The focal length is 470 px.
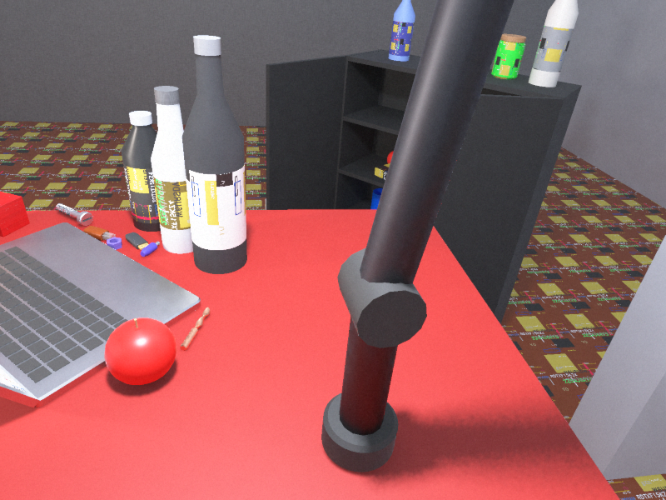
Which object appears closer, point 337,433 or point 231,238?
point 337,433

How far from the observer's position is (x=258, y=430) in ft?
1.461

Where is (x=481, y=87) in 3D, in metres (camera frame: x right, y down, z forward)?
(0.085, -0.093, 0.267)

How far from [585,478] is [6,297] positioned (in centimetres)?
65.6

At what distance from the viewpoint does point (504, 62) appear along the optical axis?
1.342 meters

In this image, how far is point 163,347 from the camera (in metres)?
0.462

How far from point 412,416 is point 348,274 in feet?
0.669

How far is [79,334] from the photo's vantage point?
518mm

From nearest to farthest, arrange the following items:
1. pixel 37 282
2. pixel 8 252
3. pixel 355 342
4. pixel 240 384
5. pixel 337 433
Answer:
pixel 355 342, pixel 337 433, pixel 240 384, pixel 37 282, pixel 8 252

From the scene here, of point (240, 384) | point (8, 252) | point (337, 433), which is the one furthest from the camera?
point (8, 252)

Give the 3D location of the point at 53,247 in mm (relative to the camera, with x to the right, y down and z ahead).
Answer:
(-396, -3, 662)

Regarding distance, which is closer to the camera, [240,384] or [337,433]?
[337,433]

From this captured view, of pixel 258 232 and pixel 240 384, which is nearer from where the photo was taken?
pixel 240 384

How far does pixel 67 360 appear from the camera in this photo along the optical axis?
48.5 cm

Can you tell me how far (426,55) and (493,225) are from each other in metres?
1.186

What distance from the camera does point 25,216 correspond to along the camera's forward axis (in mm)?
725

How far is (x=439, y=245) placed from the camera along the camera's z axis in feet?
2.530

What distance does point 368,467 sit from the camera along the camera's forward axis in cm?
41.0

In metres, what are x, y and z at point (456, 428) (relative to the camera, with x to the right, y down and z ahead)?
(0.123, 0.177, 0.463)

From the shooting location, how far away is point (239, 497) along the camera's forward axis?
38.9 centimetres

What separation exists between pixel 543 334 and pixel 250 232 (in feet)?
5.177

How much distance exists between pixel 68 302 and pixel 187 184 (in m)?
0.202

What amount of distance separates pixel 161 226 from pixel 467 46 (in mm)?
543
